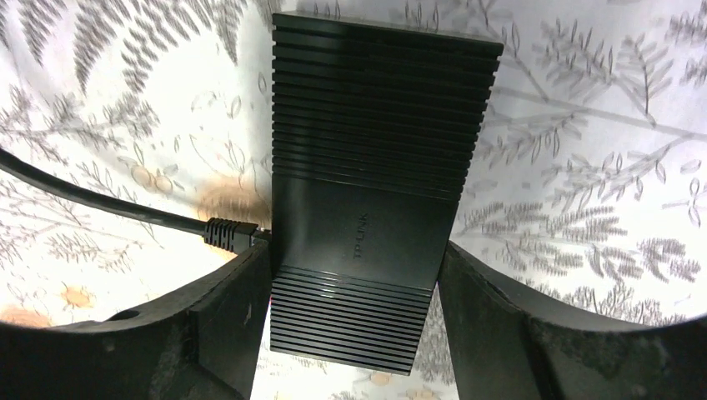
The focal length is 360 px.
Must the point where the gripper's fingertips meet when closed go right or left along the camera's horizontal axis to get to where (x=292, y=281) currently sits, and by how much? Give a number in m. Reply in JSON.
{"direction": "left", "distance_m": 0.026}

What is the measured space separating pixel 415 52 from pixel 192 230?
119 mm

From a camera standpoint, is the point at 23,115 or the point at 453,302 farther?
the point at 23,115

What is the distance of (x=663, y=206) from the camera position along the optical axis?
143mm

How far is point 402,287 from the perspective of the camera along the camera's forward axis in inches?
5.58

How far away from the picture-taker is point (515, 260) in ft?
0.533

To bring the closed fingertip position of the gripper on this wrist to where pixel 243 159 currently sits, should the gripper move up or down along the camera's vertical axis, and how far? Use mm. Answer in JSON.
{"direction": "up", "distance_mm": 37}

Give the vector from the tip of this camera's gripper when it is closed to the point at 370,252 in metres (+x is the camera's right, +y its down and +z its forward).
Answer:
(0.006, 0.000, -0.013)

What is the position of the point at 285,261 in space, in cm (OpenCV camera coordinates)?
(-2.8, 2.3, 14.3)

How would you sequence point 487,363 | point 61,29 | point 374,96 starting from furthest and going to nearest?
point 61,29, point 374,96, point 487,363

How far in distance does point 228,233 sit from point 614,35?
6.33 inches

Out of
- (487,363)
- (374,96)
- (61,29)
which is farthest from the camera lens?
(61,29)

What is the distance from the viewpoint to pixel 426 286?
0.460 feet

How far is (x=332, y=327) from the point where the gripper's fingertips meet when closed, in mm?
37

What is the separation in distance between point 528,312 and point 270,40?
11.9 centimetres

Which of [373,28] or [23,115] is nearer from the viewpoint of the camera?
[373,28]

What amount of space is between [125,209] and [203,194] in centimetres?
3.2

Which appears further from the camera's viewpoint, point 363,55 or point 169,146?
point 169,146

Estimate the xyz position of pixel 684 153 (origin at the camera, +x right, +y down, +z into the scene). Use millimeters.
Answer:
(122, -19, 133)

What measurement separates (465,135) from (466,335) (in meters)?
0.060

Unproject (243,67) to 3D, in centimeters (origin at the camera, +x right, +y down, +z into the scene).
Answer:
(-4.3, -5.1, 13.5)

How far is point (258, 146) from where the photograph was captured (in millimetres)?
149

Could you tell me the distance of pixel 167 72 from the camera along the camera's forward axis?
0.139 meters

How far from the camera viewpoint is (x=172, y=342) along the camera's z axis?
0.065m

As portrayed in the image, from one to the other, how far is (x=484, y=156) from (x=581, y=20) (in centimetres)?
5.4

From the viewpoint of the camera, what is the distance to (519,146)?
13.8 cm

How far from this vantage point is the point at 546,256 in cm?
16.0
